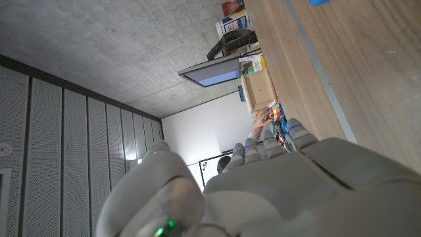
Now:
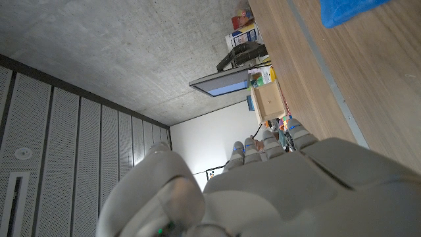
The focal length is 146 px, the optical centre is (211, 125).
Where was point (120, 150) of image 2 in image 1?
[109, 144]
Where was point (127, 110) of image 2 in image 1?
[115, 102]
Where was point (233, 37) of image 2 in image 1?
[224, 24]
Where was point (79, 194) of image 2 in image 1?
[68, 189]
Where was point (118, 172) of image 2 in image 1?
[108, 166]
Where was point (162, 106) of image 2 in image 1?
[153, 98]
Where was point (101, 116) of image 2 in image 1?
[87, 109]
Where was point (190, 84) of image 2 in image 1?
[180, 73]
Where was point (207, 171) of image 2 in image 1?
[200, 162]
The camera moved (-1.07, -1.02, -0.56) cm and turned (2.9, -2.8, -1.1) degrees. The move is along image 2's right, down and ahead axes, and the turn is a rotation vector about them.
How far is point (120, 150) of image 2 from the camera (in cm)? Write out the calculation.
In image 1: (109, 144)
Lens distortion: small
Corrected for the turn = (109, 144) rotated by (-2.9, 2.8, 1.1) degrees = (118, 149)
Shift in x = 118 − 120 = -2 px, too small to triangulate
Estimated depth ≈ 161.0 cm
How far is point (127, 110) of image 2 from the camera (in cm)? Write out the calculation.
In image 1: (115, 102)
Lens distortion: small
Corrected for the turn = (115, 102) rotated by (-2.9, 2.8, 1.1) degrees = (126, 108)
Shift in y = 108 − 110 = -2 px, too small to triangulate
Estimated depth ≈ 185.4 cm
